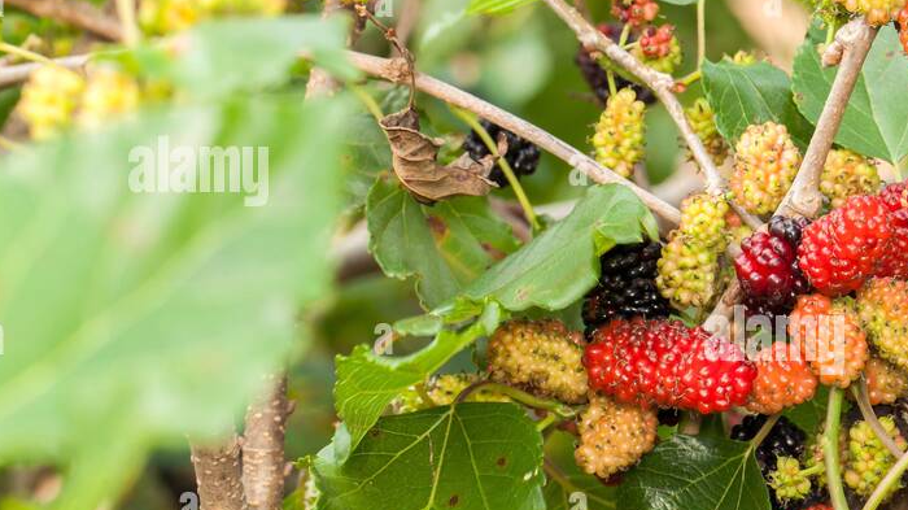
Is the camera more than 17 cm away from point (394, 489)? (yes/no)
yes
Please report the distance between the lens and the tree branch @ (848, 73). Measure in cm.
35.7 cm, roughly.
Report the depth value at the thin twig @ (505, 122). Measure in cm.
37.3 cm or so.
